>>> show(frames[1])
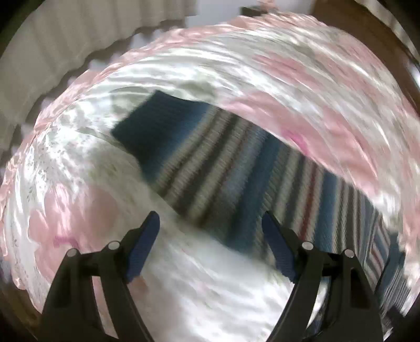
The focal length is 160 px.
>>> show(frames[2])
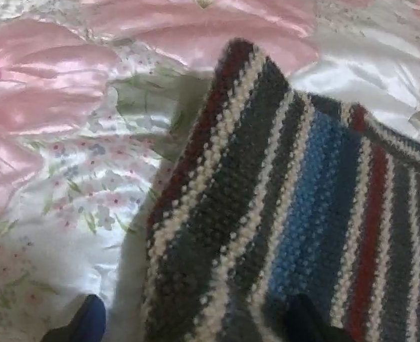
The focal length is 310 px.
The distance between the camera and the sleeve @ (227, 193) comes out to 131 mm.
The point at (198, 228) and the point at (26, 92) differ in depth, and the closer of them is the point at (198, 228).
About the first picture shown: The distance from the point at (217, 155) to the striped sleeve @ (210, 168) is 19 mm.
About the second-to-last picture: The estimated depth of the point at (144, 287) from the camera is 118 mm.
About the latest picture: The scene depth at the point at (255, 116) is 151 mm.
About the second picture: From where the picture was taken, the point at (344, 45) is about 238 mm away.
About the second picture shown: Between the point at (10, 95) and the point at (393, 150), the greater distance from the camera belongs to the point at (393, 150).
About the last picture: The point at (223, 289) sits 109 mm from the camera.
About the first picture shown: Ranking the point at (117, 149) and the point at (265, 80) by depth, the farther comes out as the point at (265, 80).
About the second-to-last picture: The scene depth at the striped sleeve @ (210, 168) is 171 mm.
